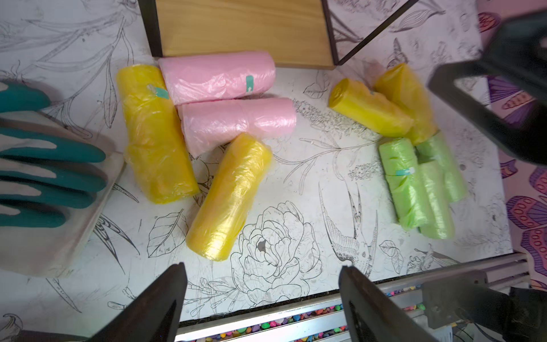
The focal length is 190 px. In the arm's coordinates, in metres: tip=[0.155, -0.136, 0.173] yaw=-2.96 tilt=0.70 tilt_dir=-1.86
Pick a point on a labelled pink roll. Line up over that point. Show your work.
Labelled pink roll: at (216, 77)
Where the gripper would land: (224, 233)
Offset right in the image ≈ -0.015 m
Offset up in the image ≈ 0.169 m
Image right, in the arm's axes = (cos(yaw), sin(yaw)) = (cos(-2.96), sin(-2.96)) = (-0.984, -0.181)
Image up, in the arm's axes = (-sin(yaw), cos(yaw)) = (0.181, -0.984)
Move = offset right · image right + offset up · image up = -0.015 · (-0.984, -0.181) + 0.169 · (0.181, -0.984) = (0.045, -0.164) m
Goal = tip + move = (0.155, -0.136) + (0.045, -0.164) = (0.200, -0.300) m
Distance to move = √(0.045² + (-0.164)²) = 0.170 m
Lined up to begin with (within 0.02 m)? 0.170 ≥ 0.02, so no
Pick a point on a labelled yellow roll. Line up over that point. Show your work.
Labelled yellow roll: at (154, 133)
Where the gripper would land: (224, 233)
Offset right in the image ≈ -0.073 m
Offset up in the image ≈ 0.097 m
Image right, in the arm's axes = (cos(yaw), sin(yaw)) = (cos(-2.96), sin(-2.96)) = (-0.984, -0.181)
Image up, in the arm's axes = (-sin(yaw), cos(yaw)) = (0.181, -0.984)
Move = offset right · image right + offset up · image up = -0.073 · (-0.984, -0.181) + 0.097 · (0.181, -0.984) = (0.089, -0.082) m
Goal = tip + move = (0.155, -0.136) + (0.089, -0.082) = (0.244, -0.218) m
Distance to move = √(0.089² + (-0.082)²) = 0.121 m
Lined up to begin with (within 0.02 m)? 0.121 ≥ 0.02, so no
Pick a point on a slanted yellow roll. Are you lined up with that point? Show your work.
Slanted yellow roll: at (231, 195)
Where the gripper would land: (224, 233)
Offset right in the image ≈ 0.006 m
Offset up in the image ≈ 0.039 m
Image right, in the arm's axes = (cos(yaw), sin(yaw)) = (cos(-2.96), sin(-2.96)) = (-0.984, -0.181)
Image up, in the arm's axes = (-sin(yaw), cos(yaw)) = (0.181, -0.984)
Move = offset right · image right + offset up · image up = 0.006 · (-0.984, -0.181) + 0.039 · (0.181, -0.984) = (0.001, -0.039) m
Goal = tip + move = (0.155, -0.136) + (0.001, -0.039) = (0.156, -0.175) m
Distance to move = √(0.001² + (-0.039)²) = 0.039 m
Lined up (within 0.02 m)? 0.039 ≥ 0.02, so no
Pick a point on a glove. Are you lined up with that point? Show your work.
Glove: at (44, 177)
Where the gripper would land: (224, 233)
Offset right in the image ≈ -0.160 m
Offset up in the image ≈ 0.053 m
Image right, in the arm's axes = (cos(yaw), sin(yaw)) = (cos(-2.96), sin(-2.96)) = (-0.984, -0.181)
Image up, in the arm's axes = (-sin(yaw), cos(yaw)) = (0.181, -0.984)
Move = offset right · image right + offset up · image up = -0.160 · (-0.984, -0.181) + 0.053 · (0.181, -0.984) = (0.167, -0.023) m
Goal = tip + move = (0.155, -0.136) + (0.167, -0.023) = (0.322, -0.159) m
Distance to move = √(0.167² + (-0.023)²) = 0.169 m
Lined up (within 0.02 m)? 0.169 ≥ 0.02, so no
